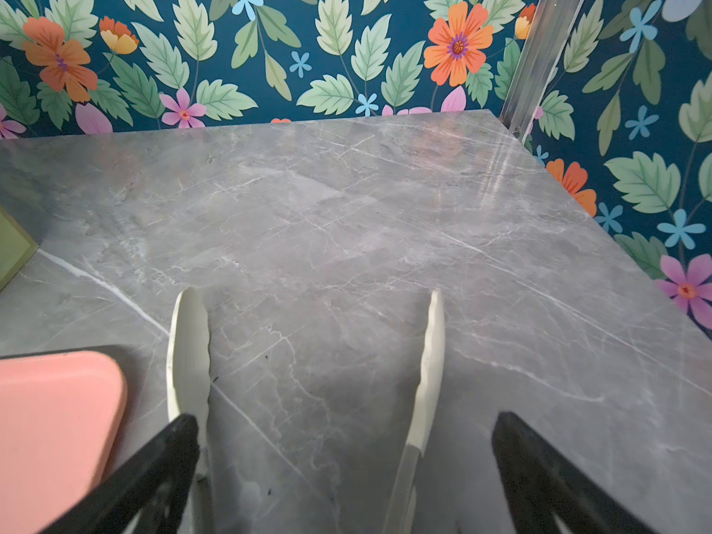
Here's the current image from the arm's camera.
Quick check: fingertips to the pink tray near (6,430), along the approach axis, how far in metres? Answer: 0.048m
Up or down, in the image from the gripper's camera, to point the fingers at the pink tray near (6,430)? Answer: down
How big is the sideways gap from the hand to the pink tray near (6,430), and which way in metres? Answer: left by 0.184m
